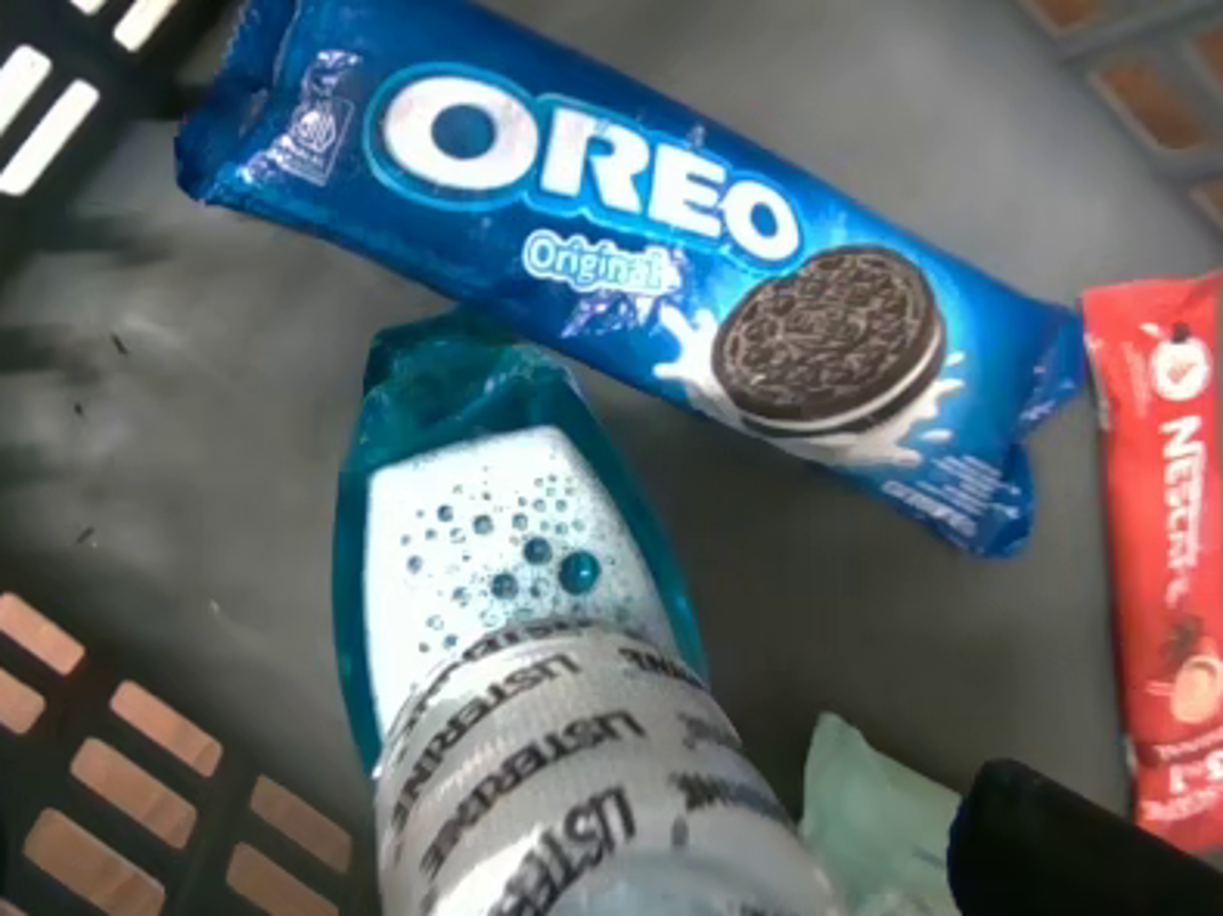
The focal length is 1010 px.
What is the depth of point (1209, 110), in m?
0.20
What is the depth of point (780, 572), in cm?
24.5
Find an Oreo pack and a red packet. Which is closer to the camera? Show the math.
Oreo pack: at (405, 128), depth: about 19.3 cm
Red packet: at (1150, 321), depth: about 23.3 cm
Comparison: 19.3 < 23.3
Closer to the camera: Oreo pack
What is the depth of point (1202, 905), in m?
0.07
